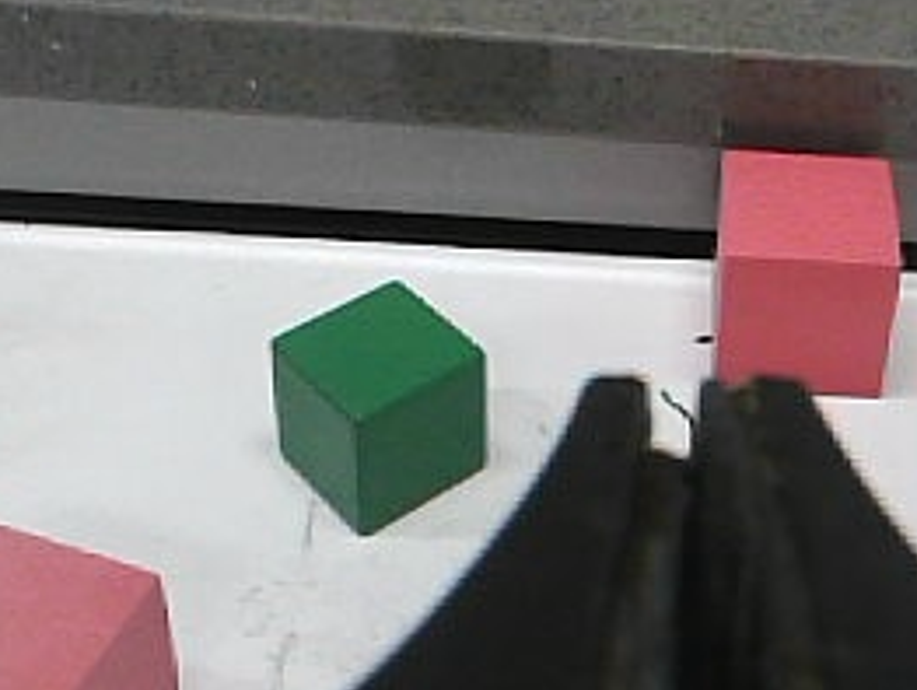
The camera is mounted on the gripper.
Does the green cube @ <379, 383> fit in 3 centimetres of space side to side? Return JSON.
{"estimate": false}
